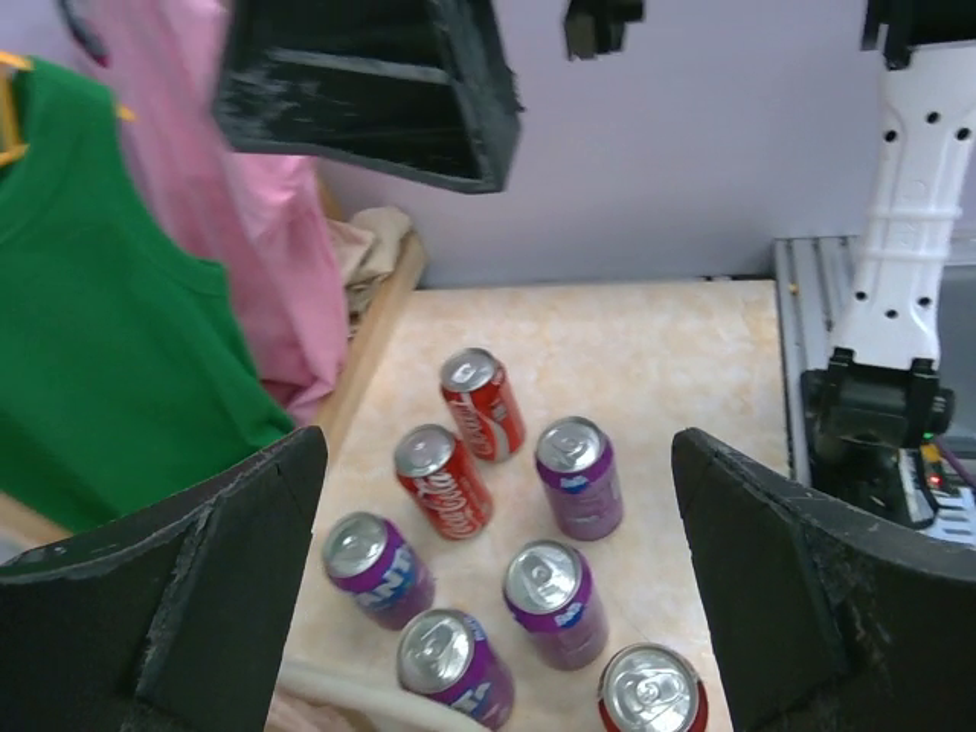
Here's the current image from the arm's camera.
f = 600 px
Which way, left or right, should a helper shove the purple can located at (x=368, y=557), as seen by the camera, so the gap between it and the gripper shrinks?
Right.

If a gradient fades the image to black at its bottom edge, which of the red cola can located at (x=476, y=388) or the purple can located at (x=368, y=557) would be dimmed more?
The purple can.

